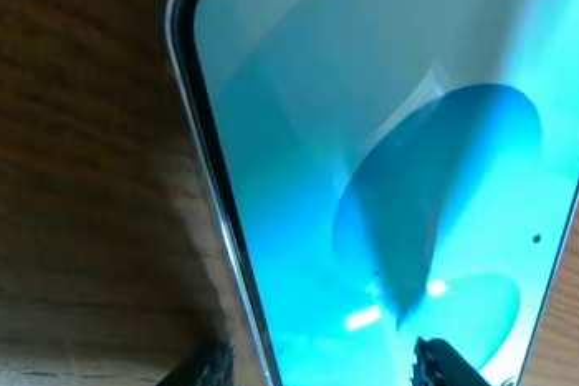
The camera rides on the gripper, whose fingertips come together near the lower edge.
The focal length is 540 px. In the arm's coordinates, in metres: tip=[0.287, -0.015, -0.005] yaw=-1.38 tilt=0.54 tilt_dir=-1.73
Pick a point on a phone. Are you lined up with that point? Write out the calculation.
Phone: at (399, 27)
Going straight down, the gripper lands at: (305, 360)
Gap right in the picture ≈ 0.012 m
Gap up in the picture ≈ 0.060 m
Picture right, in the arm's axes = (cos(yaw), sin(yaw)) = (cos(-1.38), sin(-1.38)) = (0.190, -0.982)
Picture up, in the arm's axes = (-sin(yaw), cos(yaw)) = (0.982, 0.190)
Move = gap right * picture right + gap up * picture up = 0.012 * (0.190, -0.982) + 0.060 * (0.982, 0.190) = (0.061, 0.000) m
New position = tip + move = (0.287, -0.015) + (0.061, 0.000) = (0.348, -0.015) m
Length of the move = sqrt(0.061^2 + 0.000^2) = 0.061 m
Lined up (within 0.02 m)? 0.061 >= 0.02, so no
